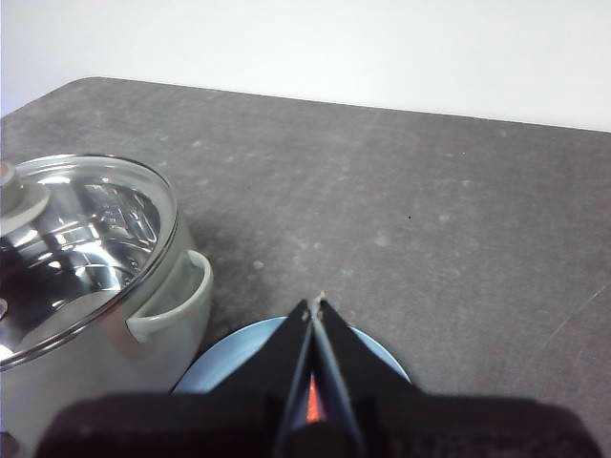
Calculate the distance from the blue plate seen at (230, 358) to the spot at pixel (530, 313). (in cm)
28.3 centimetres
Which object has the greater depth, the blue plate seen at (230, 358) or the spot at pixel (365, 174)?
The spot at pixel (365, 174)
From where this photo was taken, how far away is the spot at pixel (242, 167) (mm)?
637 millimetres
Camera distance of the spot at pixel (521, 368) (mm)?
370 millimetres
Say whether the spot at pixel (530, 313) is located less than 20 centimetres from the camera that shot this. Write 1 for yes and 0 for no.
0
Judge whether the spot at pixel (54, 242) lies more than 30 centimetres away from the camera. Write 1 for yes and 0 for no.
1
